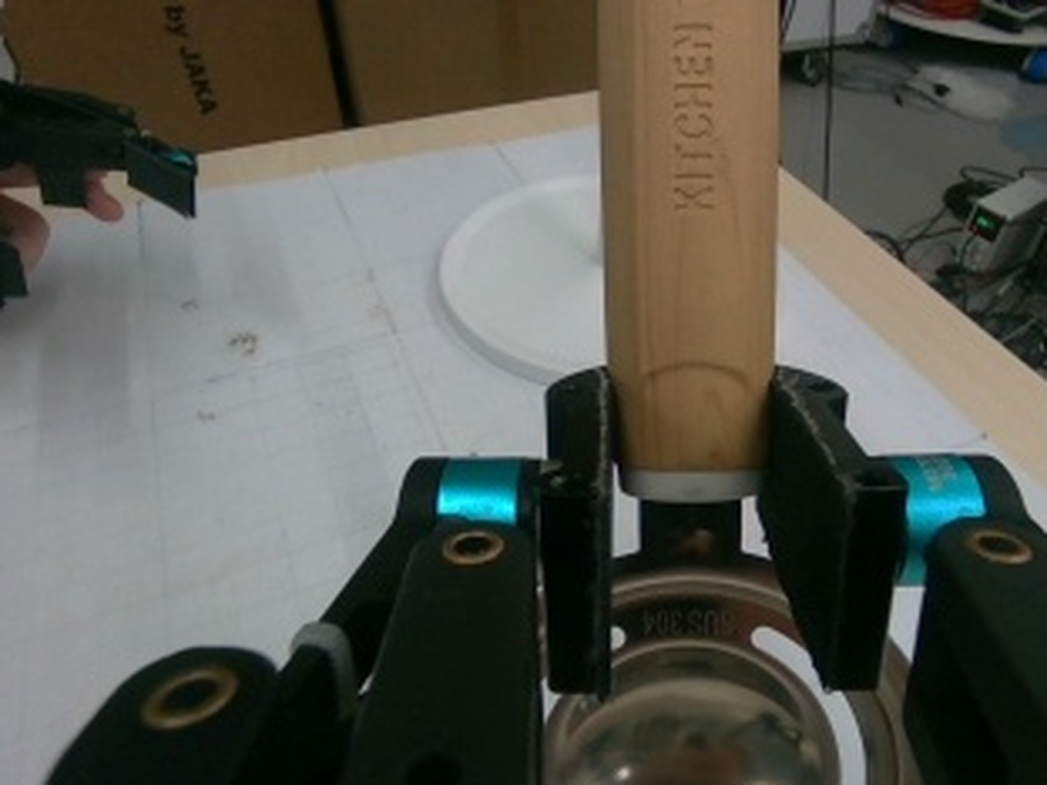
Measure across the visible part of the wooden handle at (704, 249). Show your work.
True size ≈ 2.3 cm
Edge pixels: (605, 249), (773, 249)
Apparent size = 773 − 605 = 168 px
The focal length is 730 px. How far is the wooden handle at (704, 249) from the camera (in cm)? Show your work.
Depth = focal length × true size / apparent size = 730 × 2.3 / 168 = 10.0 cm
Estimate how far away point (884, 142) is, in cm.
208.1
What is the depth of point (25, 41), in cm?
146.2
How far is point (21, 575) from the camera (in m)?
0.30
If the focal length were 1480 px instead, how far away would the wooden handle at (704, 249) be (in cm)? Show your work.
Depth = focal length × true size / apparent size = 1480 × 2.3 / 168 = 20.3 cm
